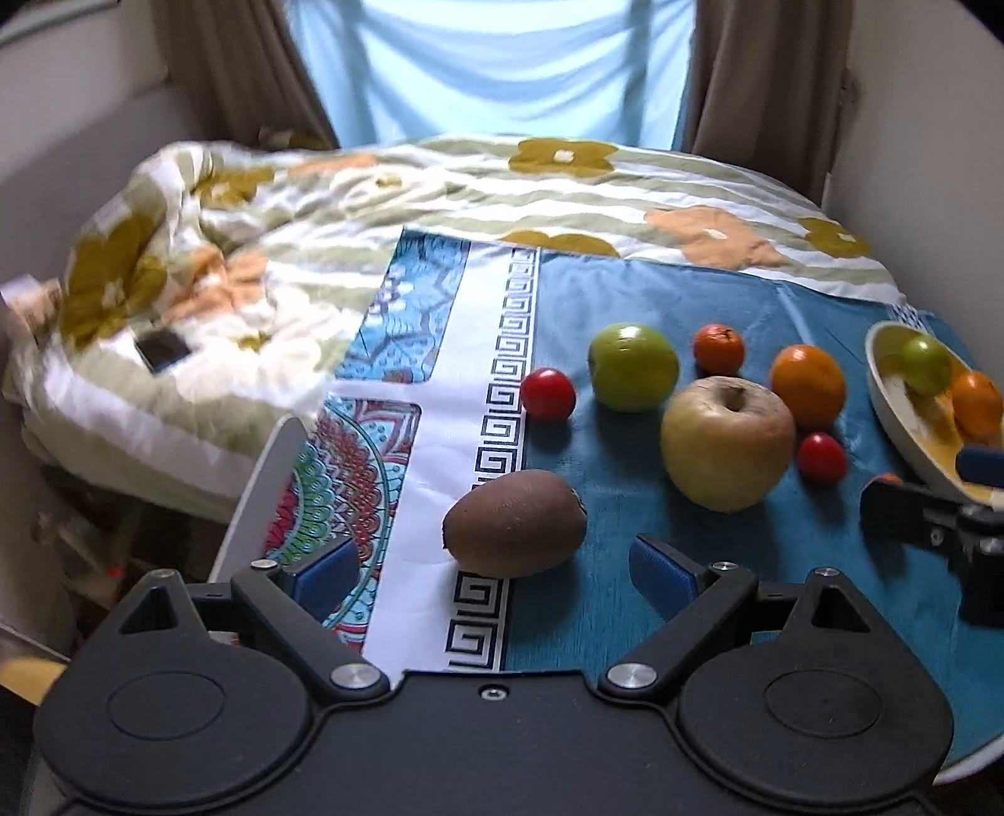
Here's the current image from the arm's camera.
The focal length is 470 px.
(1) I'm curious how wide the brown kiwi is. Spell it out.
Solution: six centimetres
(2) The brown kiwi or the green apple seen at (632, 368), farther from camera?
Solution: the green apple
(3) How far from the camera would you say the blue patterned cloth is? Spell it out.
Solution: twenty centimetres
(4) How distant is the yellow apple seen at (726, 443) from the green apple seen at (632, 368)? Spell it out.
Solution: seven centimetres
